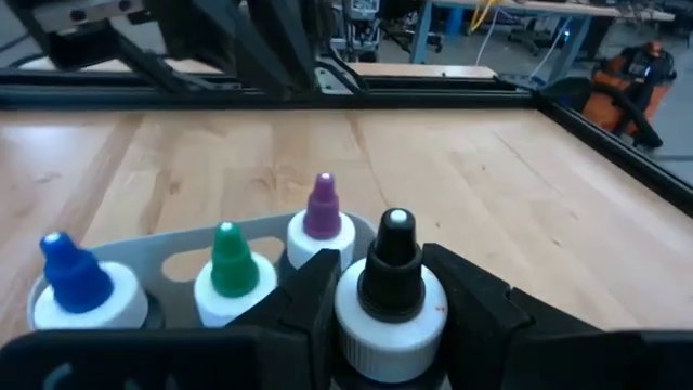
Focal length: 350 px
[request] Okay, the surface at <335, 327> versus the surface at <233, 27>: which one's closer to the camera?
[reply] The surface at <335, 327>.
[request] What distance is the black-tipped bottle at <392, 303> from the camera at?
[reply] 0.074 metres.
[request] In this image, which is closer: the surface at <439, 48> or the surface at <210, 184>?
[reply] The surface at <210, 184>.
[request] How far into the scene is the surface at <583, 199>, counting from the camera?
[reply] 0.348 metres.
